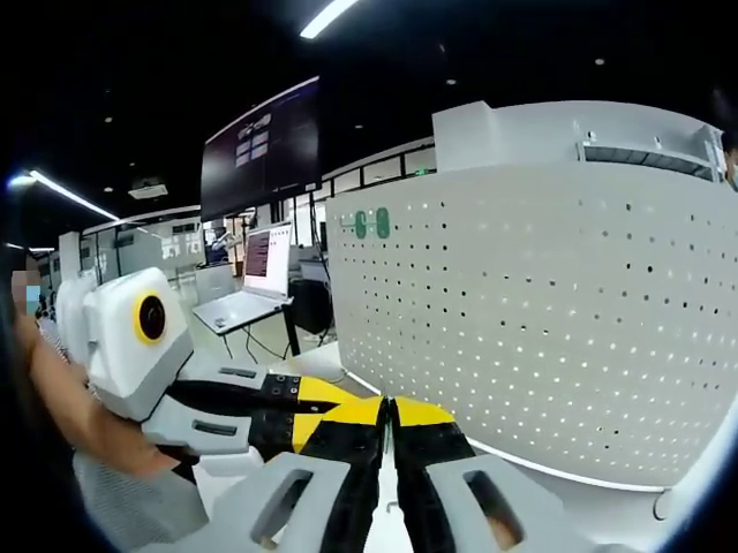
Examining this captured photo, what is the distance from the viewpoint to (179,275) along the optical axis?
406.4 centimetres

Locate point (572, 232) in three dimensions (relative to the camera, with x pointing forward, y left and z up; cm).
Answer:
(16.8, -17.1, 4.7)

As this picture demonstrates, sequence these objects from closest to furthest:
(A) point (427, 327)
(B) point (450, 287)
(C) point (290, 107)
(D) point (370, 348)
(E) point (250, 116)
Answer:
(B) point (450, 287), (A) point (427, 327), (D) point (370, 348), (C) point (290, 107), (E) point (250, 116)

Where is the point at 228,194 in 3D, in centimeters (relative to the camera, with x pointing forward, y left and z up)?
(65.8, 51.6, 30.0)

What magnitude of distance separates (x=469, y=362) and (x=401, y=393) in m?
0.161

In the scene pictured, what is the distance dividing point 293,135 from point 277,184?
14.3 centimetres

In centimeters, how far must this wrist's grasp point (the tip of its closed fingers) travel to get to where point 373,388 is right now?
36.4

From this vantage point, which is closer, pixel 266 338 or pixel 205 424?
pixel 205 424

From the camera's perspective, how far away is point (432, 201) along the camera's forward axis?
0.276 meters

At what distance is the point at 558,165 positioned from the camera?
162mm

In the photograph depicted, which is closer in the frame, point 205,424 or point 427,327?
point 205,424

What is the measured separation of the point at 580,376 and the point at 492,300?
133 mm

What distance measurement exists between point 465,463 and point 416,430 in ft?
0.081

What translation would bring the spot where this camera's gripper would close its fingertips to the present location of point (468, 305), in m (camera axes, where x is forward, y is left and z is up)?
(0.141, -0.087, 0.030)

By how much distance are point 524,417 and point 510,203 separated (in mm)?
248

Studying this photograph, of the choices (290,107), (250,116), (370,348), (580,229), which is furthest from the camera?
(250,116)

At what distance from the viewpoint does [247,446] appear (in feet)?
0.261

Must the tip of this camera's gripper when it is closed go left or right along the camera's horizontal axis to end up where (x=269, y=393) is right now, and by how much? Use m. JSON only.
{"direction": "left", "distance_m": 0.074}

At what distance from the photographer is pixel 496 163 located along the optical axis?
2.244 metres

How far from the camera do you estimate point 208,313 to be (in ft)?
2.026

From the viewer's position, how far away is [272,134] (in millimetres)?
549

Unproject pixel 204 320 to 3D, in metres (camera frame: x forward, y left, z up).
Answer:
(0.570, 0.523, -0.109)

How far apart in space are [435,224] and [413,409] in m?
0.232

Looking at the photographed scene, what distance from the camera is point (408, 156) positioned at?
373.4 cm

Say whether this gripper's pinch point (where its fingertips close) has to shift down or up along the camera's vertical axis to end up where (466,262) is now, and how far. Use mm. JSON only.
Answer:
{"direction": "up", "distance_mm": 80}

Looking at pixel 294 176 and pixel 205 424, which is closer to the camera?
pixel 205 424

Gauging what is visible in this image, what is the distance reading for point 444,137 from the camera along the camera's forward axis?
8.444ft
